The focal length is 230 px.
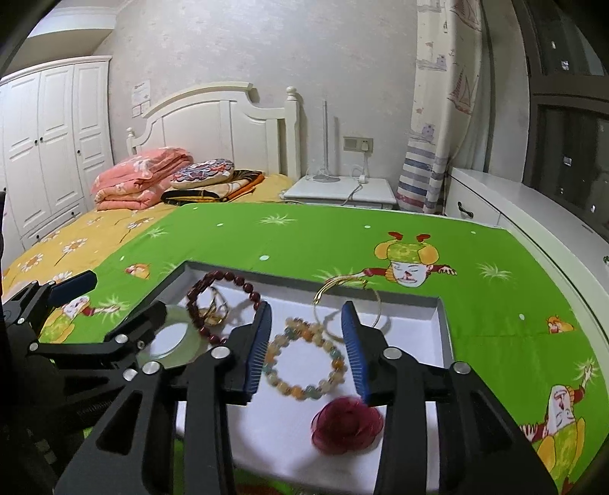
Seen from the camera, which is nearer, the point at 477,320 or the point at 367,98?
the point at 477,320

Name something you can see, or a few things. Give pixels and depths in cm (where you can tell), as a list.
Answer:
- pastel bead bracelet (301, 392)
- white cabinet (533, 213)
- thin gold bangle (318, 296)
- green cartoon-print cloth (343, 244): 35.2 cm
- white nightstand (343, 190): 110.6 cm
- pale jade bangle (179, 315)

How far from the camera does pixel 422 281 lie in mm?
266

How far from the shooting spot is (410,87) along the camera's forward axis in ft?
3.287

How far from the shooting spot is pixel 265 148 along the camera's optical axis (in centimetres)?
134.6

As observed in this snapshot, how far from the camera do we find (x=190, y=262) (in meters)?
0.265

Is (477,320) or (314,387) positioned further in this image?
(477,320)

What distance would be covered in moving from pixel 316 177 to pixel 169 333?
1.250 m

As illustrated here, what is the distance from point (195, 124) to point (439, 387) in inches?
69.70

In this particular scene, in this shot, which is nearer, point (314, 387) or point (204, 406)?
point (204, 406)

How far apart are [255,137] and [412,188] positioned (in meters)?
0.969

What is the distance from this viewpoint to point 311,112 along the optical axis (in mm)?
1212

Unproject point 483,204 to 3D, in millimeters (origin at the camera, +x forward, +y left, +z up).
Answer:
(512, -500, 132)

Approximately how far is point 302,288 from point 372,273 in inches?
4.00

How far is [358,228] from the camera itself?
0.395m

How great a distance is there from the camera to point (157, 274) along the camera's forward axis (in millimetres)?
293

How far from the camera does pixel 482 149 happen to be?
680 millimetres

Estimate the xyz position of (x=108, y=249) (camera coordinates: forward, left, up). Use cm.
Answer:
(72.0, 81.9, 0.7)
